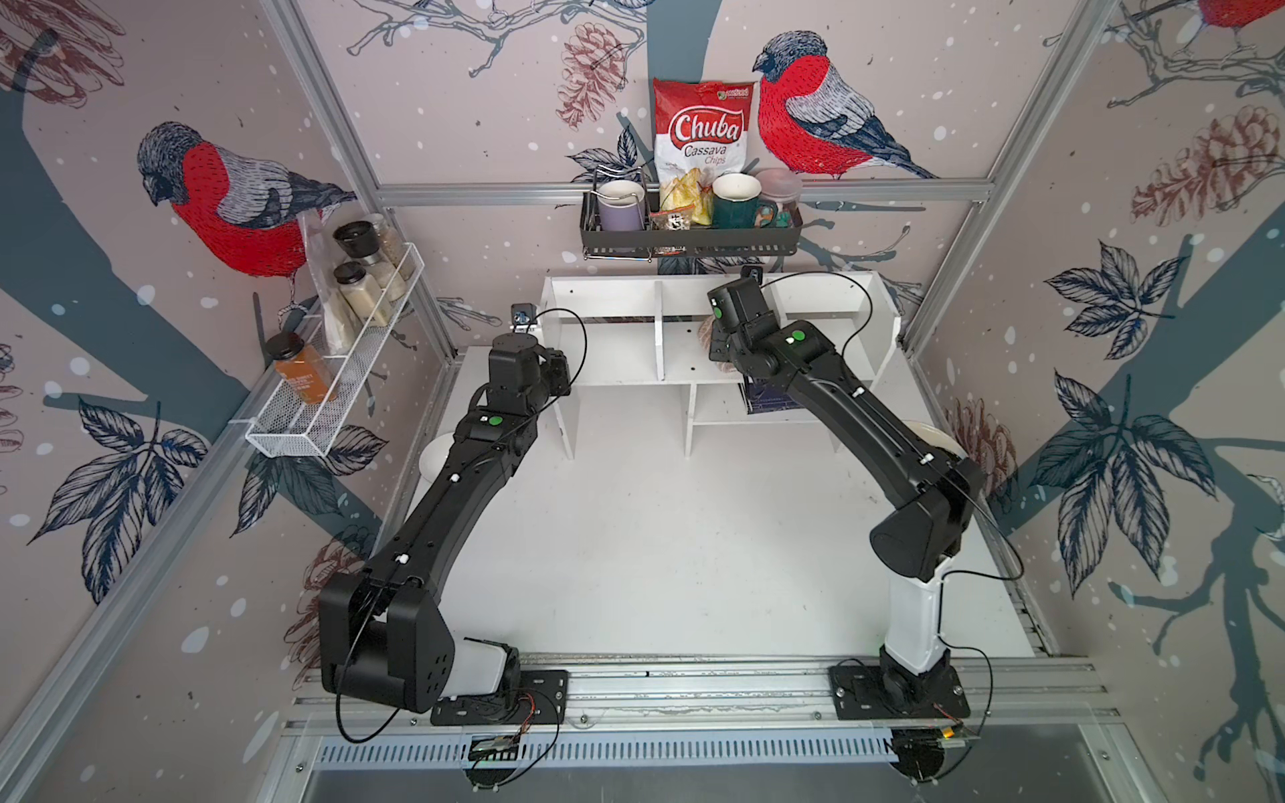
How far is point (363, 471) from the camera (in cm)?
92.9
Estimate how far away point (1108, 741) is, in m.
0.710
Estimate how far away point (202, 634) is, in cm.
60.0
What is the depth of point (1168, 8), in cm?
64.1
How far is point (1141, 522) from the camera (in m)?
0.690
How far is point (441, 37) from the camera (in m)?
0.773
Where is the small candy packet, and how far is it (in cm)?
(678, 219), 85.9 cm
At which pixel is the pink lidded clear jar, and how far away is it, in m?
(781, 187), 0.863 m
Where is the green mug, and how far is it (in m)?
(736, 200), 0.807 m
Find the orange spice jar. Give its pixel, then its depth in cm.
(299, 364), 66.4 cm
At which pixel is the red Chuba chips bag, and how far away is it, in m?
(702, 126), 0.796 m
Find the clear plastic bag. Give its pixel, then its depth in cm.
(318, 234), 73.8 cm
